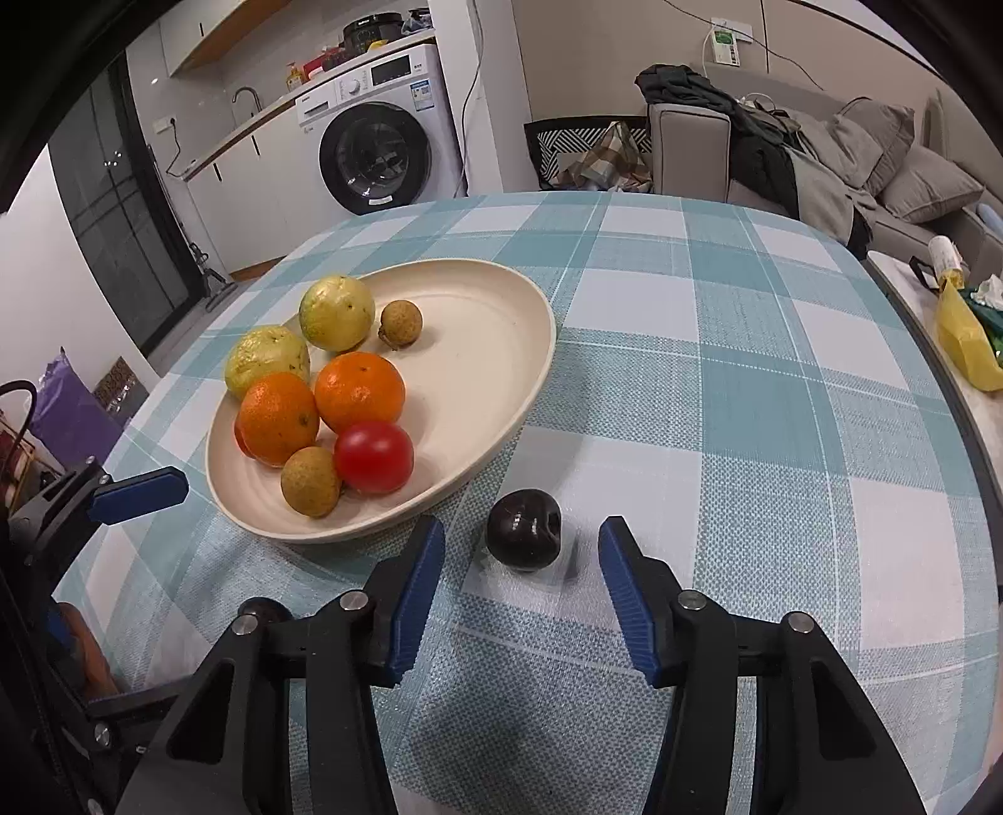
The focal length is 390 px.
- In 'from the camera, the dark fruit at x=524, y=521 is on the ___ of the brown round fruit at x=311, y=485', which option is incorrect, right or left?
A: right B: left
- B
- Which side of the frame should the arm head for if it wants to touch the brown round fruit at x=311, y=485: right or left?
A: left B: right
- A
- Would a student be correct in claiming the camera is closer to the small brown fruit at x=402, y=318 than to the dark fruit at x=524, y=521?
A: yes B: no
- B
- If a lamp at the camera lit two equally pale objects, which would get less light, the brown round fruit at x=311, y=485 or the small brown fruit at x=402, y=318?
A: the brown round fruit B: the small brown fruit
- B
